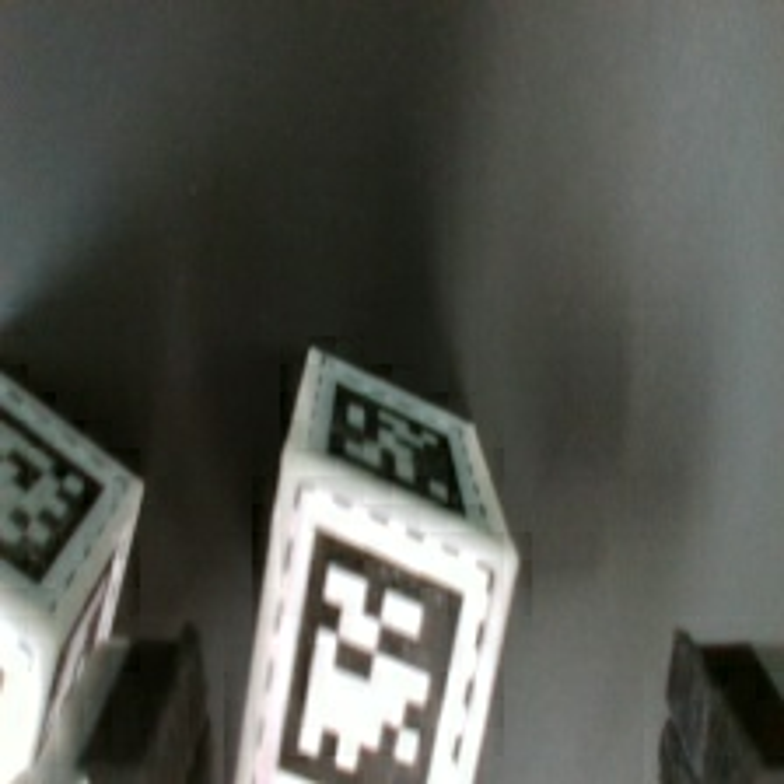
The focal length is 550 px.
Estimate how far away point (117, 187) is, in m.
0.09
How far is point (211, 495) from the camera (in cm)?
9.8
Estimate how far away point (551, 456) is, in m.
0.10
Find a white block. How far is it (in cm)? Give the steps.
Location: (390, 575)
Opposite edges: (266, 565), (508, 600)
Size in the image = sqrt((508 - 266)**2 + (600 - 565)**2) = 245 px
Actual size ~ 3.1 cm
Distance = focal length * actual size / size in the image = 550 * 3.1 / 245 = 7.0 cm
